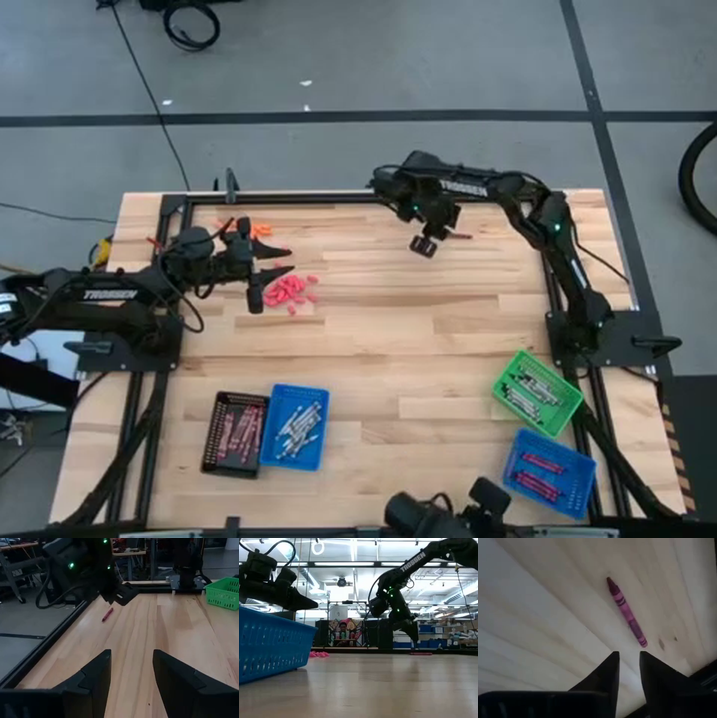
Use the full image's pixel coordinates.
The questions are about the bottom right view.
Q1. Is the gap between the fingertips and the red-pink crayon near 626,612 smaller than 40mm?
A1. No.

